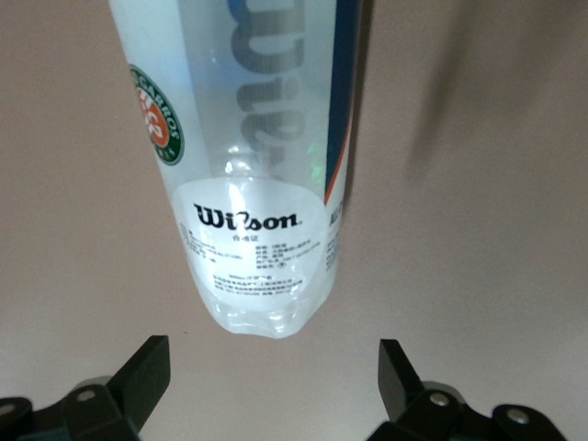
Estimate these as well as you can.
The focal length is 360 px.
distance camera to the can seen at (258, 175) = 10.8 centimeters
sensor-to-point (560, 97) distance = 14.9 centimeters
estimated depth of point (9, 187) = 21.9 centimeters
point (246, 57) depth = 8.6 centimeters
camera range to point (487, 89) = 15.0 centimeters
